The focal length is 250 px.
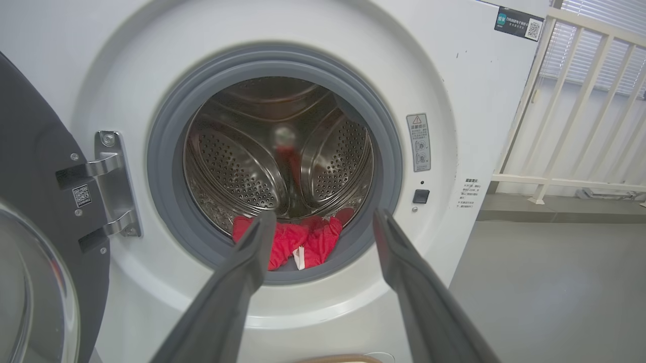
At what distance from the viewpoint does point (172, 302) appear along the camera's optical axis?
0.34 meters

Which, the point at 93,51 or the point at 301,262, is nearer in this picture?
the point at 93,51

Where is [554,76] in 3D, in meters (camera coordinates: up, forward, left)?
(0.500, 1.188, -1.171)

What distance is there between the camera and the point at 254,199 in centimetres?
69.1

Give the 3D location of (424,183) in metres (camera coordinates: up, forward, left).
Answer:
(-0.013, 0.348, -0.143)

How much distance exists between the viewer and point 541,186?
1412 mm

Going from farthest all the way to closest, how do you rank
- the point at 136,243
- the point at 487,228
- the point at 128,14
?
the point at 487,228, the point at 136,243, the point at 128,14

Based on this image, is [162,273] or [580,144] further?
[580,144]

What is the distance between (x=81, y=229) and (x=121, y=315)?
0.619ft

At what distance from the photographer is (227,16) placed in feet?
0.78

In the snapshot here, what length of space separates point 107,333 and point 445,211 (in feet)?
1.74

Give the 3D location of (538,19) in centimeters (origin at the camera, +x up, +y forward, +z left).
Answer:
(18.2, 27.2, -25.1)

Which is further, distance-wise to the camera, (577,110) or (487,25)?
(577,110)

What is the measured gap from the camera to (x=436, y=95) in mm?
294

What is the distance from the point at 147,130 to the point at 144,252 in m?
0.17

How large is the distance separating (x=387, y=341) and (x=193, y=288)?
1.138 feet

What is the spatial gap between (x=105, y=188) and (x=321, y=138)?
0.46m

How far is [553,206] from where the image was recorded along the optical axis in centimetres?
137.4

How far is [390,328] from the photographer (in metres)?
0.43

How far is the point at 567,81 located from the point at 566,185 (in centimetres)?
64.8

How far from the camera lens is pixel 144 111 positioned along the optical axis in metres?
0.26

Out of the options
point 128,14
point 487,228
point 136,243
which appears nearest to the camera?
point 128,14

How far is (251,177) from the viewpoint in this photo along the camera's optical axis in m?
0.67
